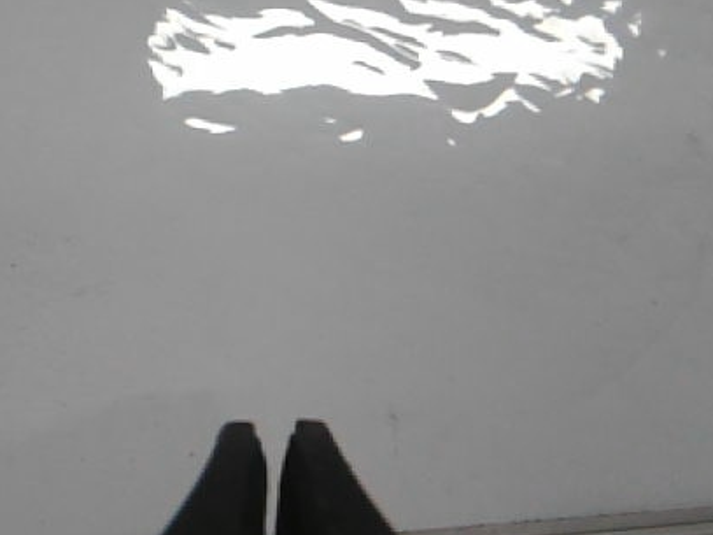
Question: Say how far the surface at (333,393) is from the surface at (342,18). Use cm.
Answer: around 8.2cm

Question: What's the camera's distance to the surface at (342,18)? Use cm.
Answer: around 19.0cm

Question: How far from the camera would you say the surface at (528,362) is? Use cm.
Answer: around 18.7cm

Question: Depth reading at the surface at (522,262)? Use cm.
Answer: around 19.1cm

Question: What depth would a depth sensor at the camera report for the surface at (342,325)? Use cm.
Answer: around 18.0cm

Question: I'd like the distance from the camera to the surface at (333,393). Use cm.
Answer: around 17.7cm

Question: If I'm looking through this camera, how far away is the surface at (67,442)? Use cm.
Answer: around 16.4cm

